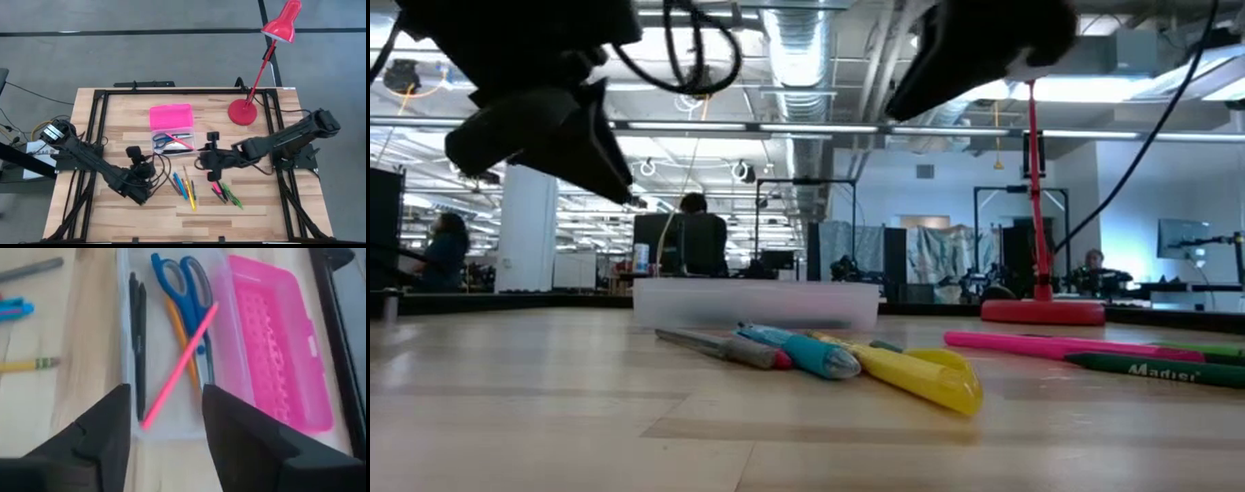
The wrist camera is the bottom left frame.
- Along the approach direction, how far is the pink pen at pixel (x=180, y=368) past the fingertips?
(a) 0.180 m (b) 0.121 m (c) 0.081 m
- (a) 0.180 m
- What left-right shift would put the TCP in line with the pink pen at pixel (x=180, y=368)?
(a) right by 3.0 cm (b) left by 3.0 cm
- (a) right by 3.0 cm
